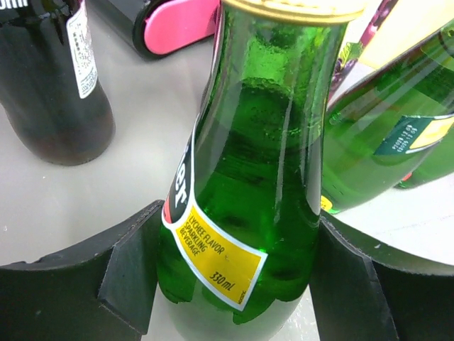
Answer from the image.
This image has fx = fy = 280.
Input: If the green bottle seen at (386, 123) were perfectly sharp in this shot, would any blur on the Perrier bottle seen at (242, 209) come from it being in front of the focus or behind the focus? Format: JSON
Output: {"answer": "in front of the focus"}
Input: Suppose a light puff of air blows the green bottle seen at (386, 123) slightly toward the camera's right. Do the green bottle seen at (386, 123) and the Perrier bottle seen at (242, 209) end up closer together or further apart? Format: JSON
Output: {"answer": "further apart"}
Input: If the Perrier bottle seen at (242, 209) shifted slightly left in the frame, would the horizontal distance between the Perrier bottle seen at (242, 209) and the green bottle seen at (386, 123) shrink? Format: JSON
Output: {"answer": "no"}
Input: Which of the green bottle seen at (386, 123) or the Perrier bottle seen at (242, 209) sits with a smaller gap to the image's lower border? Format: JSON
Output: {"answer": "the Perrier bottle"}
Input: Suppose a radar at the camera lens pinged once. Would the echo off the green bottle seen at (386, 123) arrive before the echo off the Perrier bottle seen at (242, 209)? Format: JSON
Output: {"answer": "no"}
